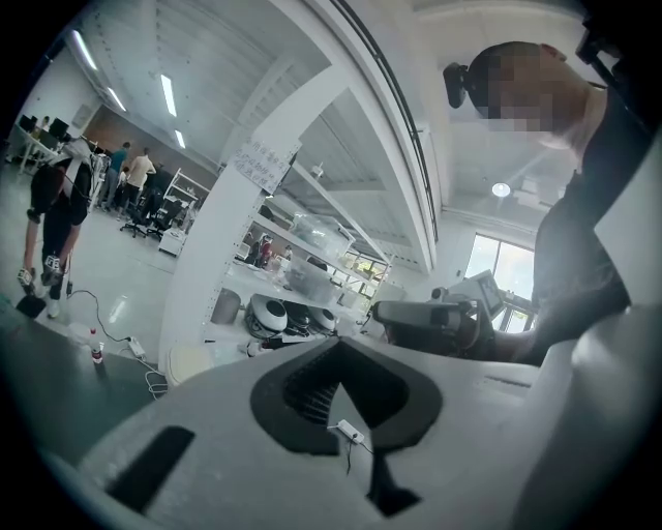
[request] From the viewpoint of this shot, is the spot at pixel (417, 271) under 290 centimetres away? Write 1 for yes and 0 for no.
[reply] 0
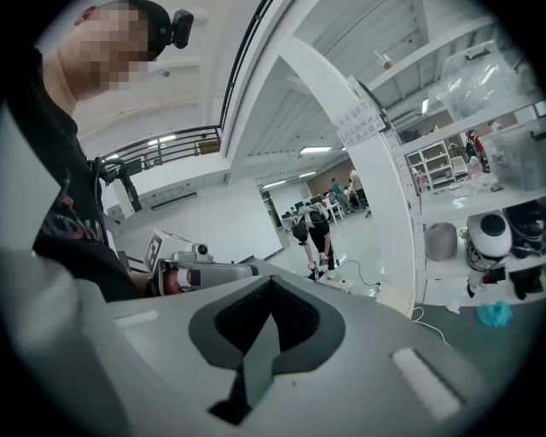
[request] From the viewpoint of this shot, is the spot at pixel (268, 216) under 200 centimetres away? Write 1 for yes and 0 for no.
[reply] 0
